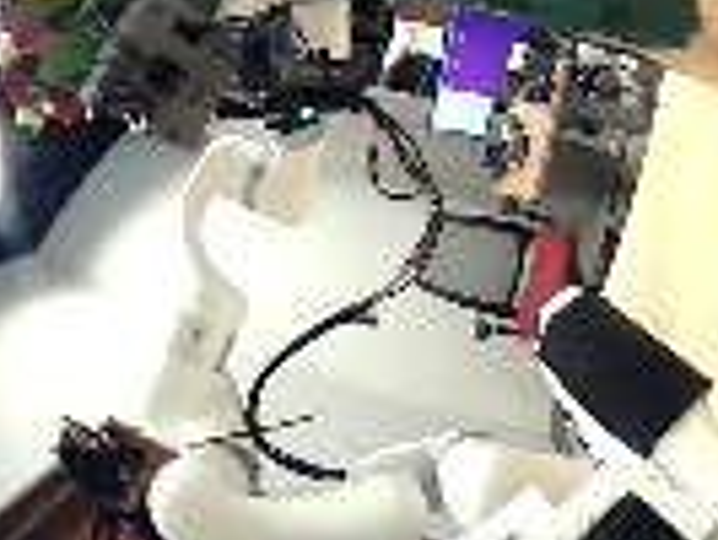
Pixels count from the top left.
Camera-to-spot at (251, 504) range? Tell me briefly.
Close to 38.5 cm.

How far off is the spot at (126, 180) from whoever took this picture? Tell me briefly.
About 272.1 cm.

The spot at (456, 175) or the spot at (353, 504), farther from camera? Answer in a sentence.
The spot at (456, 175), it's more distant.

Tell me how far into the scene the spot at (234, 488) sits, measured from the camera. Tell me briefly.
Close to 40.8 cm.

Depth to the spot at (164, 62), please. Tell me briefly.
Depth: 20.4 cm.

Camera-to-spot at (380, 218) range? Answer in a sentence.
It's roughly 274.1 cm from the lens.

